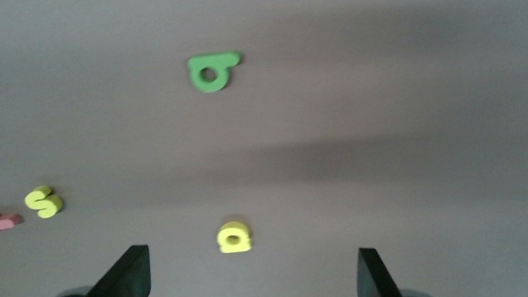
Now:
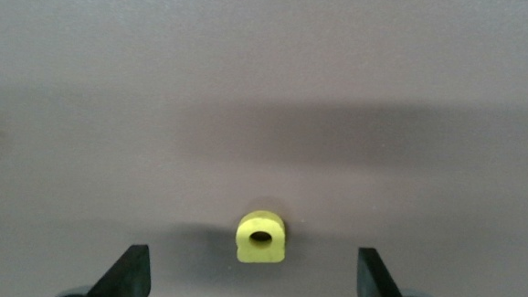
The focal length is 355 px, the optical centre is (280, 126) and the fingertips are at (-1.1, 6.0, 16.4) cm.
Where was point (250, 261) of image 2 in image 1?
[229, 252]
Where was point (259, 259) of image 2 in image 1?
[234, 250]
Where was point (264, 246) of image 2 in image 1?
[236, 243]
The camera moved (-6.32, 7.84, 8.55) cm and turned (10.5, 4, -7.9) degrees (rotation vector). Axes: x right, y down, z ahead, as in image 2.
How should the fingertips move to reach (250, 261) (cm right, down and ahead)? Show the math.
Same point in image 1: (229, 252)
Lens distortion: small
With the camera's turn undone = (229, 252) rotated by (-10.5, -4, 7.9) degrees = (174, 322)
Parallax in x = 174 − 250 = -76 px
Pixels from centre = 174 − 280 = -106 px
Depth = (focal length × move right − pixels from centre × move ahead) ÷ parallax = (355 × (-6.32) − (-106) × 8.55) ÷ (-76) = (-2243.6 − (-906.3)) ÷ (-76) = -1337.3 ÷ (-76) = 17.6 cm
Right of the camera = (x − centre x) × depth ÷ focal length = (250 − 280) × 17.6 ÷ 355 = -1.5 cm
Down from the camera = (y − centre y) × depth ÷ focal length = (261 − 126) × 17.6 ÷ 355 = 6.7 cm
Offset = (right, down, depth) − fingertips = (-1.5, 6.7, 17.6) − (-1.1, 6.0, 16.4) = (-0.4, 0.7, 1.2) cm
Would closing now pinch that exact spot? maybe
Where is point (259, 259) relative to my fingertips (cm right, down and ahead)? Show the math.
Same point in image 1: (234, 250)
Lens distortion: small
With the camera's turn undone = (234, 250) rotated by (-10.5, -4, 7.9) degrees = (180, 321)
Parallax in x = 180 − 259 = -79 px
Pixels from centre = 180 − 280 = -100 px
Depth = (focal length × move right − pixels from centre × move ahead) ÷ parallax = (355 × (-6.32) − (-100) × 8.55) ÷ (-79) = (-2243.6 − (-855)) ÷ (-79) = -1388.6 ÷ (-79) = 17.6 cm
Right of the camera = (x − centre x) × depth ÷ focal length = (259 − 280) × 17.6 ÷ 355 = -1.0 cm
Down from the camera = (y − centre y) × depth ÷ focal length = (259 − 126) × 17.6 ÷ 355 = 6.6 cm
Offset = (right, down, depth) − fingertips = (-1.0, 6.6, 17.6) − (-1.1, 6.0, 16.4) = (0.1, 0.6, 1.2) cm
Would closing now pinch that exact spot? maybe
